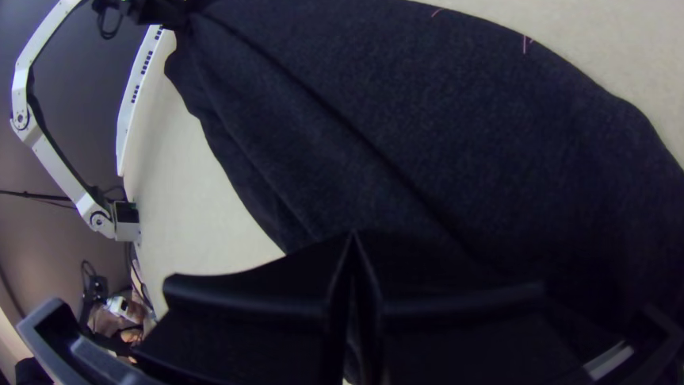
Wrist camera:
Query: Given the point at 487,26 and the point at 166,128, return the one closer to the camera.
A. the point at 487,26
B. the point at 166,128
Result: A
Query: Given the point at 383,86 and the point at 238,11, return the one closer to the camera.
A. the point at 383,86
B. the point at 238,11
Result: A
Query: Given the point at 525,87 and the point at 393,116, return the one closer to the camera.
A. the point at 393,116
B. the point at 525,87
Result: B
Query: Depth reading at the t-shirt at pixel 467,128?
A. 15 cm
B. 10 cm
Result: B
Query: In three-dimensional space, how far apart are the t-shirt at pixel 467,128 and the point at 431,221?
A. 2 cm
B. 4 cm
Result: B
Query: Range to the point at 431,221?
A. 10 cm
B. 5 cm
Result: A
